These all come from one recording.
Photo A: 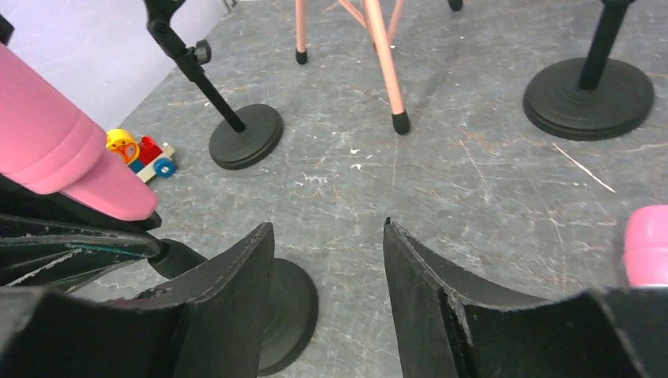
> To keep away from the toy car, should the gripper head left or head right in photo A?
Right
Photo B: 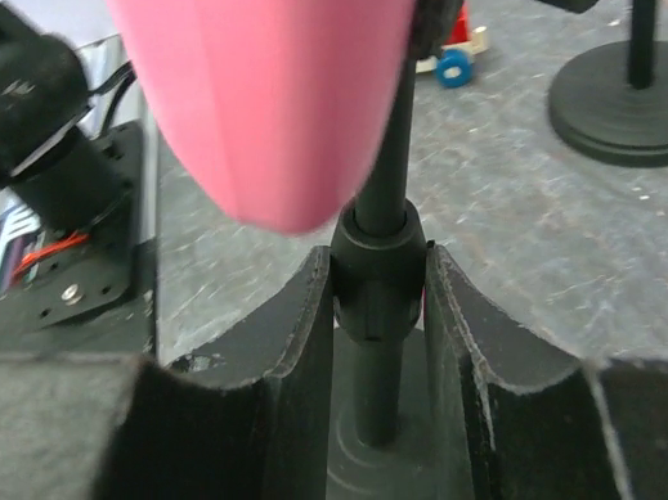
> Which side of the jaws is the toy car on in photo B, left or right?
Right
